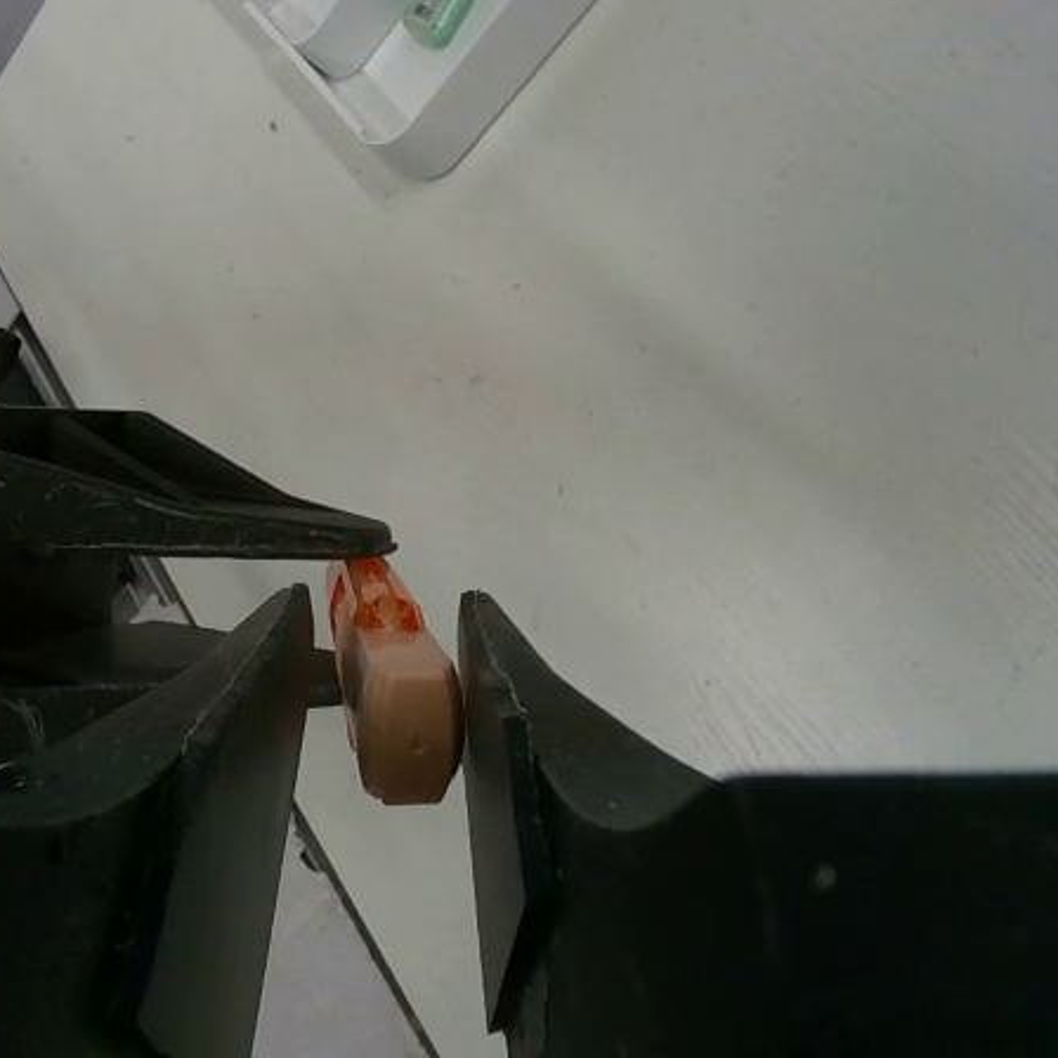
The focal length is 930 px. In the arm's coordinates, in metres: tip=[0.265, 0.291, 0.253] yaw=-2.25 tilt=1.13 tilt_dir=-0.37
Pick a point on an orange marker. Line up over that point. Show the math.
Orange marker: at (400, 681)
Where the gripper would land: (384, 608)
Gap right in the image: about 0.015 m
Gap up in the image: about -0.011 m
Image right, in the arm's axes = (cos(yaw), sin(yaw)) = (cos(-2.25), sin(-2.25)) = (-0.628, -0.778)
Image up, in the arm's axes = (-sin(yaw), cos(yaw)) = (0.778, -0.628)
Move = gap right * image right + gap up * image up = 0.015 * (-0.628, -0.778) + (-0.011) * (0.778, -0.628) = (-0.018, -0.005) m
New position = tip + move = (0.265, 0.291) + (-0.018, -0.005) = (0.247, 0.286) m
Distance to move = sqrt((-0.018)^2 + (-0.005)^2) = 0.019 m
Lined up already (within 0.02 m)? 0.019 < 0.02, so yes
